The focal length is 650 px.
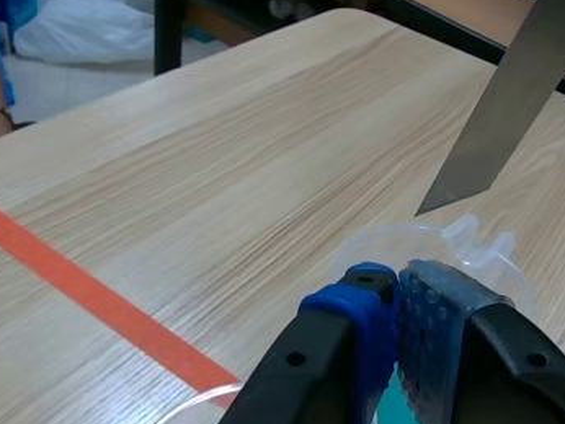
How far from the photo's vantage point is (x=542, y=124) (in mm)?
624

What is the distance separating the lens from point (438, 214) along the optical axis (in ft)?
1.59

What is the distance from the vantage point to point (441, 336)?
9.3 centimetres

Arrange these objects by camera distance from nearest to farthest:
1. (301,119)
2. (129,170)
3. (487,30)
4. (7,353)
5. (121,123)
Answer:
(7,353)
(129,170)
(121,123)
(301,119)
(487,30)

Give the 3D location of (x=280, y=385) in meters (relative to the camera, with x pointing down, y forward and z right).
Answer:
(0.022, 0.081, 0.000)

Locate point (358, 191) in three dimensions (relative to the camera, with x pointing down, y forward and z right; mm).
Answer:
(-15, 494, 59)

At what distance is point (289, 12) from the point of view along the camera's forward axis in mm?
1158

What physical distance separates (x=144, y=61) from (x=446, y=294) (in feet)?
7.59

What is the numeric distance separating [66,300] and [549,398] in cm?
34.0

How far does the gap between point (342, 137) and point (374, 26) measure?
0.27m

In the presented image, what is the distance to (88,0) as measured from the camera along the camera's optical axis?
2.27 meters

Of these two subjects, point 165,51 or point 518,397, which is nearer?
point 518,397

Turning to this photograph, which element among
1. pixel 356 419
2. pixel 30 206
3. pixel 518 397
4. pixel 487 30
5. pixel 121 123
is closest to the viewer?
pixel 518 397

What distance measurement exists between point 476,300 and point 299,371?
0.03 m

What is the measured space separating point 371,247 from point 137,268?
15.1 cm

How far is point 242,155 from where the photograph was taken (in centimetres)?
51.3

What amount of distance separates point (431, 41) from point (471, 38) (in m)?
0.07

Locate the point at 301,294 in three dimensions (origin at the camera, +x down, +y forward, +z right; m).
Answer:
(0.052, 0.398, 0.012)

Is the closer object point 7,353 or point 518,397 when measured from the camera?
point 518,397

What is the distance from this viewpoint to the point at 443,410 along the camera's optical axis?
3.74 inches

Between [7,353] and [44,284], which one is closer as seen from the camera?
[7,353]

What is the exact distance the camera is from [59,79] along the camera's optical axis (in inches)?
86.09

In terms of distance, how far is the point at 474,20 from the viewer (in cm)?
82.2
